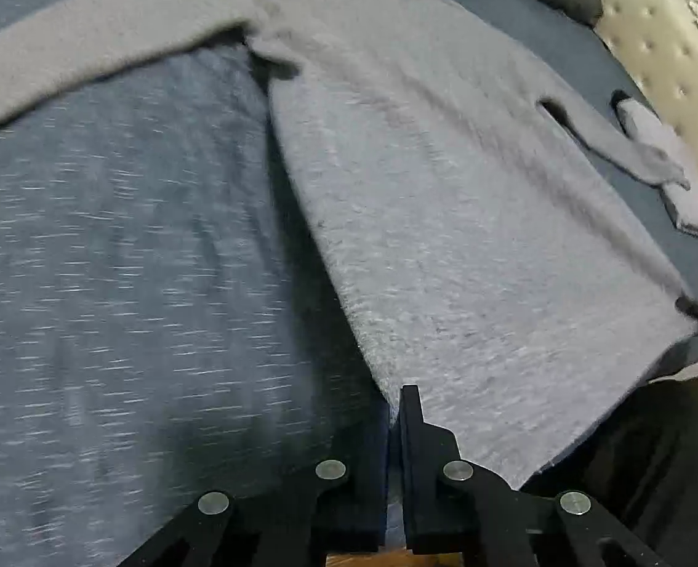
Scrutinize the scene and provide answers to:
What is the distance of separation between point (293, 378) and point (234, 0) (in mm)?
335

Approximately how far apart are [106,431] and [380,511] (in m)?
0.155

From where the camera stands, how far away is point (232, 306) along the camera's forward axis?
206 millimetres

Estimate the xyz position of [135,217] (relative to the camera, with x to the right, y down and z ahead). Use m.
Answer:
(-0.130, -0.040, 0.203)

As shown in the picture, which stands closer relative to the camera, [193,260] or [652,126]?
[193,260]

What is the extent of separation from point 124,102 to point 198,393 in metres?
0.215

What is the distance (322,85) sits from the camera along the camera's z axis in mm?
263

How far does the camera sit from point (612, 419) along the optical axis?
294mm

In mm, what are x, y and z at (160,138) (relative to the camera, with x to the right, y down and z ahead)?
(-133, -99, 228)

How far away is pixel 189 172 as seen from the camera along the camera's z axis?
0.229 m

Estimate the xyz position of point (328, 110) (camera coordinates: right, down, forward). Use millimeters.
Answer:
(-17, -122, 250)

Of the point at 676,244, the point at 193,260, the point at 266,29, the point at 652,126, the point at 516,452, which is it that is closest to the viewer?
the point at 516,452

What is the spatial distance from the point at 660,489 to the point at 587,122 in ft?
1.859

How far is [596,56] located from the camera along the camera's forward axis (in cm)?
77.0

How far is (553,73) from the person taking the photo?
531 millimetres

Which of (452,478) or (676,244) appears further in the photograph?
(676,244)

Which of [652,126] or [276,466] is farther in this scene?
[652,126]

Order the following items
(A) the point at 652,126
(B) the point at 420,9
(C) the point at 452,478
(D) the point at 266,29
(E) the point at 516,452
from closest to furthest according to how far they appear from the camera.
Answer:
(C) the point at 452,478 < (E) the point at 516,452 < (D) the point at 266,29 < (B) the point at 420,9 < (A) the point at 652,126

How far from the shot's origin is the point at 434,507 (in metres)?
0.068

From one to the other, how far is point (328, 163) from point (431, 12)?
16.13 inches

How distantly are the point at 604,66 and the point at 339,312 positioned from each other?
3.581 feet

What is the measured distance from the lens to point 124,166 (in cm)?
21.0

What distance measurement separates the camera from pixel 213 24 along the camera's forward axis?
26.0 cm
